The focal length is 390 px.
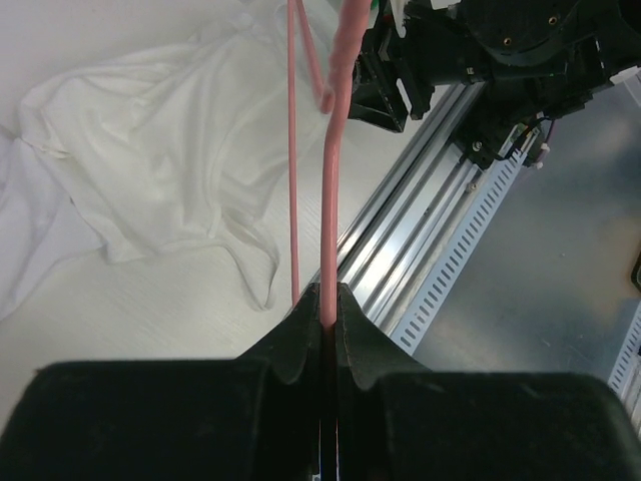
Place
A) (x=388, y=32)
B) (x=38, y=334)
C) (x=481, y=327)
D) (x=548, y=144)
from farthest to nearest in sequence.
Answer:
(x=548, y=144)
(x=481, y=327)
(x=38, y=334)
(x=388, y=32)

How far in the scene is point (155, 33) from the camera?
14.31 inches

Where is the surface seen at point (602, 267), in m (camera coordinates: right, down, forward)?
(0.442, 0.041, 0.618)

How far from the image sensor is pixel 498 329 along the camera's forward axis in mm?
520

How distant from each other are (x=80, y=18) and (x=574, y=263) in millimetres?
683

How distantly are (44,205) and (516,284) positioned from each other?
1.785 feet

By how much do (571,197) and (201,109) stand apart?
1.805 ft

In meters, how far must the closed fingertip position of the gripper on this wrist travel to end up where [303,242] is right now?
0.268

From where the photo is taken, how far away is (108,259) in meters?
0.337

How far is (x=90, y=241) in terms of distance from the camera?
0.320 m

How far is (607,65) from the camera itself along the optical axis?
379 millimetres

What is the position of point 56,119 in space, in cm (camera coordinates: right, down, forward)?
(-21.6, -9.8, 31.1)

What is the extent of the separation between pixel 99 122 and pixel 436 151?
0.373m

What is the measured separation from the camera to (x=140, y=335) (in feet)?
1.134

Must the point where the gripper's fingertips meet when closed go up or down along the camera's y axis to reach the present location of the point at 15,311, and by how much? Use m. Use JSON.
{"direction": "down", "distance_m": 0.037}

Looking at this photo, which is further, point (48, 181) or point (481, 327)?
point (481, 327)

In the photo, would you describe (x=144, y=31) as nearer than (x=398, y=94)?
No

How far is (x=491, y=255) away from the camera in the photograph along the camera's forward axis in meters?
0.522

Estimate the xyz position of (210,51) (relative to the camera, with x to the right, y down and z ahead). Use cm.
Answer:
(-11.2, -18.4, 37.8)

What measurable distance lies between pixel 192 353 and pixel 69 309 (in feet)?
0.359

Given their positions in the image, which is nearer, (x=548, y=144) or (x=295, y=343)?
(x=295, y=343)

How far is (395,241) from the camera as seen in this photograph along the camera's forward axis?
18.22 inches

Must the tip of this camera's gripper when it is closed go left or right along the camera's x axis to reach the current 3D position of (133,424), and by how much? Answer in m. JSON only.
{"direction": "left", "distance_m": 0.016}

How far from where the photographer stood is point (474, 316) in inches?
19.87

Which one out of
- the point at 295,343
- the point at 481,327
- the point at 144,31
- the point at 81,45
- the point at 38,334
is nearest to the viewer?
the point at 295,343

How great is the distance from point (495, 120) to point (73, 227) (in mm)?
500

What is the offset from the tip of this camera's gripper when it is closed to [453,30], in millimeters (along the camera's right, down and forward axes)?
(93, -174, 136)
